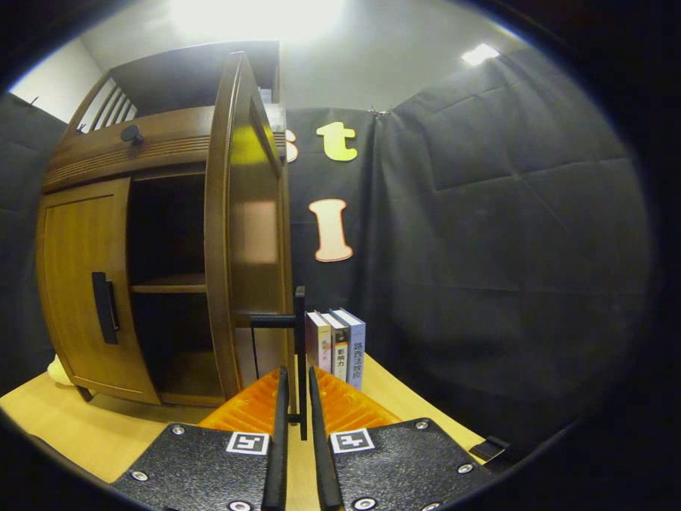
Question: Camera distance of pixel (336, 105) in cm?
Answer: around 121.7 centimetres

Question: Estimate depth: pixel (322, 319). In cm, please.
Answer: around 61.5 centimetres

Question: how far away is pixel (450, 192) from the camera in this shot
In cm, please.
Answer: around 75.4 centimetres

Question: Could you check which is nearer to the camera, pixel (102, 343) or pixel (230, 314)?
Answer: pixel (230, 314)

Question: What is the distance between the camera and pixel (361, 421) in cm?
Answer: around 7.4 centimetres

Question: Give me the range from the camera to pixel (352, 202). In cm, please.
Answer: around 114.7 centimetres

